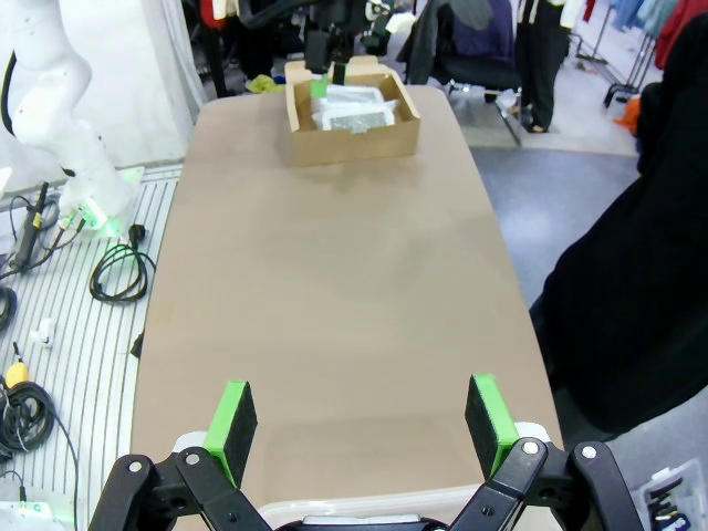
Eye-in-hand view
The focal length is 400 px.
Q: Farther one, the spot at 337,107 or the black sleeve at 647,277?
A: The spot at 337,107.
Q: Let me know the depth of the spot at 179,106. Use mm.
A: 1870 millimetres.
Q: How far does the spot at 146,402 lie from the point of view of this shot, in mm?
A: 506 millimetres.
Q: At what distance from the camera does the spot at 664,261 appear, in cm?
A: 41.9 centimetres.
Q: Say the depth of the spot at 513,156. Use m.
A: 2.172 metres.
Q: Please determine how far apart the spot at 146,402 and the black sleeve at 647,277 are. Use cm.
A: 72.5 centimetres.
